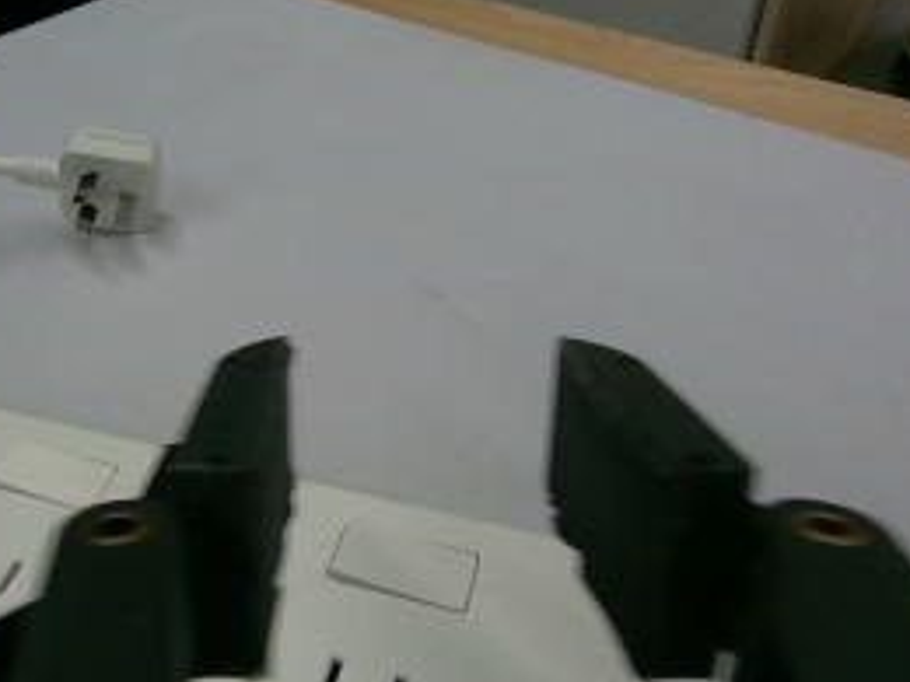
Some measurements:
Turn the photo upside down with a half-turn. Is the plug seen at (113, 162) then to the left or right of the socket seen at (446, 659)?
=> Right.
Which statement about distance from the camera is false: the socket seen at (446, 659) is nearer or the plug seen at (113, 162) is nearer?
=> The plug is nearer.
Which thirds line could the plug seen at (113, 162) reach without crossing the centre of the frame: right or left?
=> Left.
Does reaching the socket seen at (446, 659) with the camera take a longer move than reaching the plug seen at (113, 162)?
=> No.
